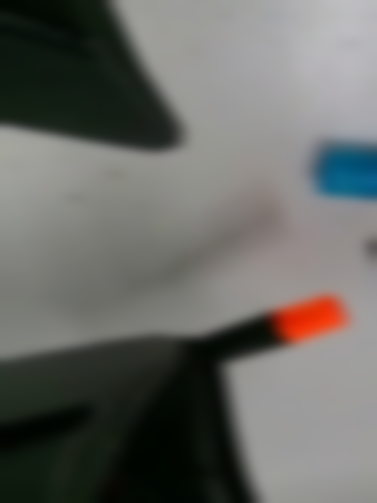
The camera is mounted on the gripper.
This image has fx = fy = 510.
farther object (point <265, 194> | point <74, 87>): point <265, 194>
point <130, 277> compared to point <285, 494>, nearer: point <130, 277>
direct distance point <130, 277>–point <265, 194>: 10.3 centimeters
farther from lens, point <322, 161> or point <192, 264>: point <192, 264>
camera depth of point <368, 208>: 30.3 centimeters
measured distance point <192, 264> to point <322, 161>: 10.4 centimeters
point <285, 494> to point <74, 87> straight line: 61.3 centimeters
